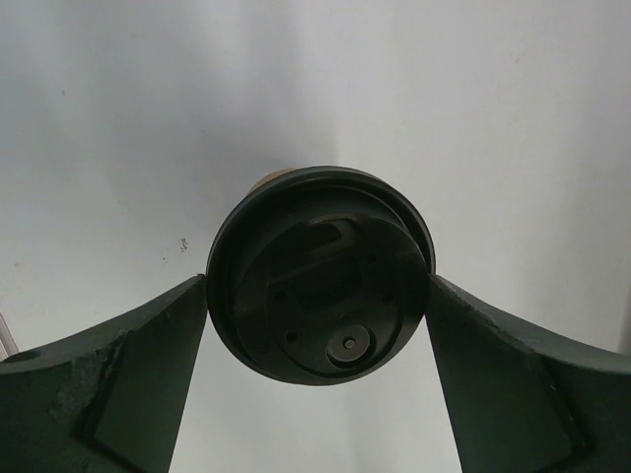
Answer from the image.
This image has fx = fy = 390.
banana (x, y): Not in frame.
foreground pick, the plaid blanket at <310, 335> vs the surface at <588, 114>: Can't see any plaid blanket.
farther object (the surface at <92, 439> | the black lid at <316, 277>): The black lid at <316, 277>.
